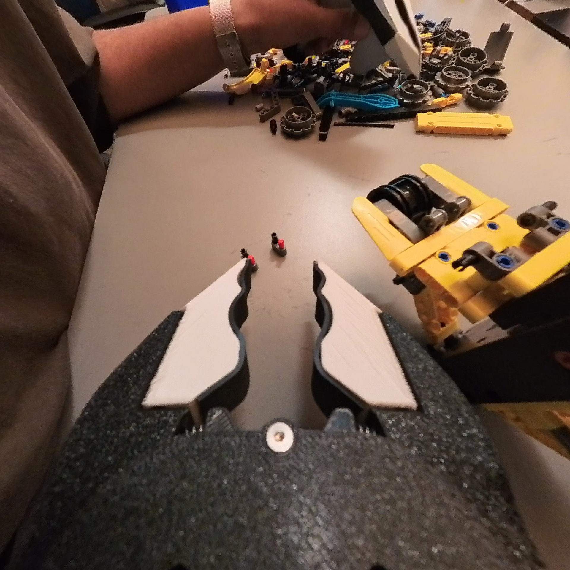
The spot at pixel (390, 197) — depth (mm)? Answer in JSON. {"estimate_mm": 127}
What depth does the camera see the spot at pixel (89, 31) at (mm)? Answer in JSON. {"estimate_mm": 268}
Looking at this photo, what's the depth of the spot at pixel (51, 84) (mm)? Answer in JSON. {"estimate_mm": 200}
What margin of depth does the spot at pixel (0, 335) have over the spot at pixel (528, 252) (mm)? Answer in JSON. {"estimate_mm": 47}
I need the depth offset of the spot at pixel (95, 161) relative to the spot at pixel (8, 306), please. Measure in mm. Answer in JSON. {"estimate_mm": 99}
